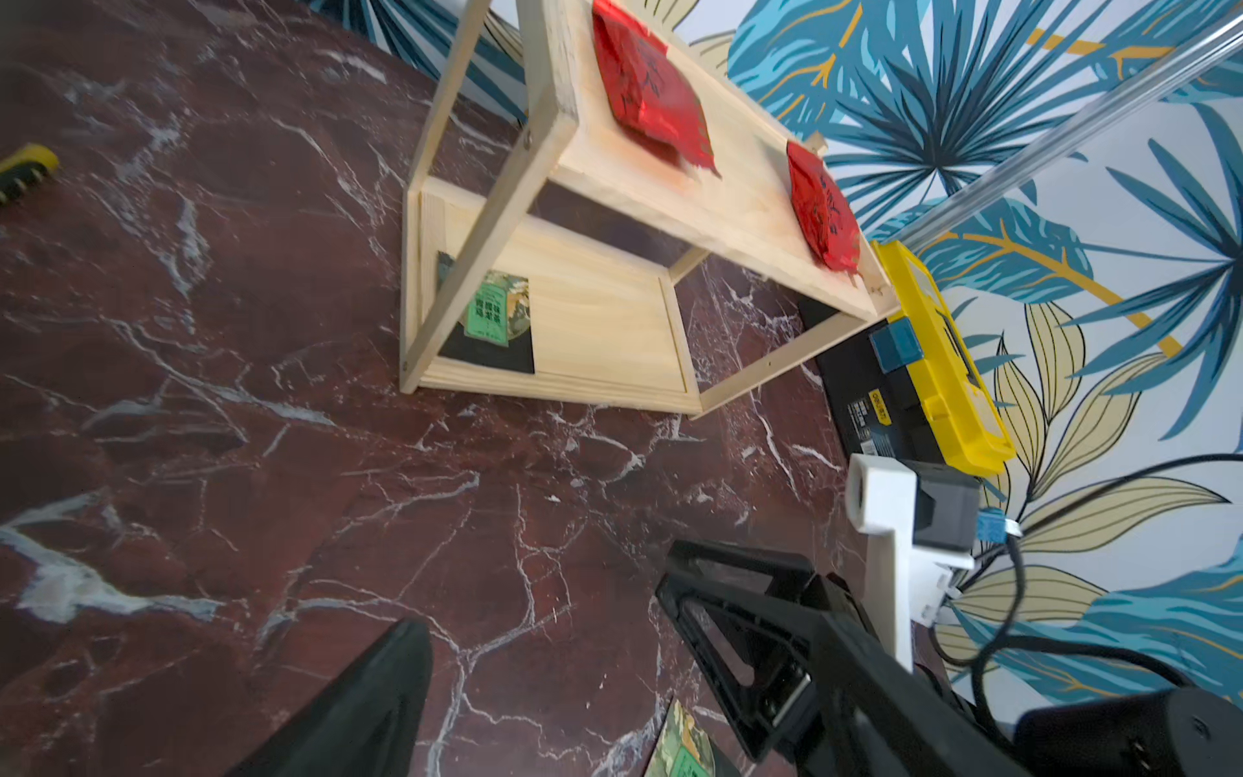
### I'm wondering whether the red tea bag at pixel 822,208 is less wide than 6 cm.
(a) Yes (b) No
a

